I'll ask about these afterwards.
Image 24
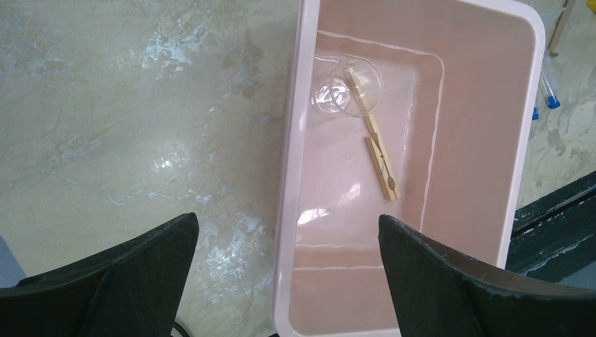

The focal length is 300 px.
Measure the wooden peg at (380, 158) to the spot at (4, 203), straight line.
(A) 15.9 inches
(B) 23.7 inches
(A)
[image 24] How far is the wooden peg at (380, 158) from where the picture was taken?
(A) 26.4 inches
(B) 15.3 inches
(B)
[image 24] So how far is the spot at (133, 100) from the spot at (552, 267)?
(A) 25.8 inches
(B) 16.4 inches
(A)
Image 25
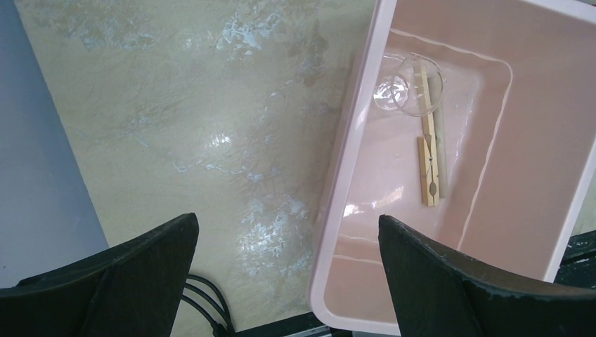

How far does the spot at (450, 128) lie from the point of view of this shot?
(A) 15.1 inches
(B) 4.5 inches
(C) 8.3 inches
(A)
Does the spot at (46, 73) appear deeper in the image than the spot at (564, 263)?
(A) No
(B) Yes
(A)
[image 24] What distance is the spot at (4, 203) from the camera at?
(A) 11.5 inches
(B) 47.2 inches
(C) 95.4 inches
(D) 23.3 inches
(A)
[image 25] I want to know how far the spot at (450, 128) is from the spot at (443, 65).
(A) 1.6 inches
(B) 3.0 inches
(B)
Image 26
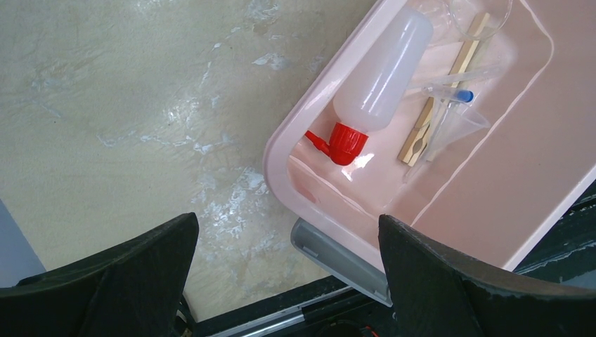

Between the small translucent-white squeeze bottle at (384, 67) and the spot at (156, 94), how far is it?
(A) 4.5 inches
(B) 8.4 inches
(B)
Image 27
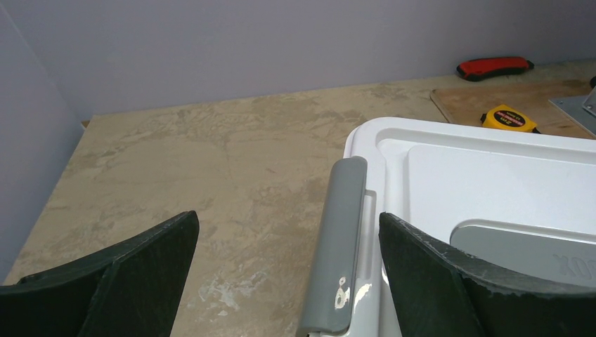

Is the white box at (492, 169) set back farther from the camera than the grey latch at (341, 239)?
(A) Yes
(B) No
(A)
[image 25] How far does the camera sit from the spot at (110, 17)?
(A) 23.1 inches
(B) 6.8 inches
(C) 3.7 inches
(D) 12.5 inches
(D)
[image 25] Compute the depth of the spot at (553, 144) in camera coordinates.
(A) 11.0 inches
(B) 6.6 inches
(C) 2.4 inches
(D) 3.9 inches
(A)
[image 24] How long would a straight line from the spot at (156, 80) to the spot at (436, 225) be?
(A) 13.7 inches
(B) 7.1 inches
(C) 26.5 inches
(A)
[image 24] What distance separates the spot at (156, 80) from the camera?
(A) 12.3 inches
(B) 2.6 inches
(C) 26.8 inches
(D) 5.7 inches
(A)
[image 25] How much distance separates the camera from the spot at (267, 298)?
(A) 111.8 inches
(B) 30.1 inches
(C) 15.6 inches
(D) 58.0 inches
(C)
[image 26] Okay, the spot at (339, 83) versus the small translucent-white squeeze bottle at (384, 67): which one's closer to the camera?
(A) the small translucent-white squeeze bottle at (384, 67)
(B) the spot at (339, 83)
(B)
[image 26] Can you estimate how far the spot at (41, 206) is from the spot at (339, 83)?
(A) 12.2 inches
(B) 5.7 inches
(A)
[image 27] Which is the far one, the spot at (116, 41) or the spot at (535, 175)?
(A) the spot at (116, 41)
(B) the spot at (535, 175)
(A)
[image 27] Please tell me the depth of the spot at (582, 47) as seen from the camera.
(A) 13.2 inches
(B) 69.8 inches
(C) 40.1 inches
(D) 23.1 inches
(D)
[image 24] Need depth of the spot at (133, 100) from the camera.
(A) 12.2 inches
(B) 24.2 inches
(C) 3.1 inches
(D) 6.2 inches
(A)
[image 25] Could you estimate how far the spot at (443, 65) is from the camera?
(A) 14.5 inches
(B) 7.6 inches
(A)
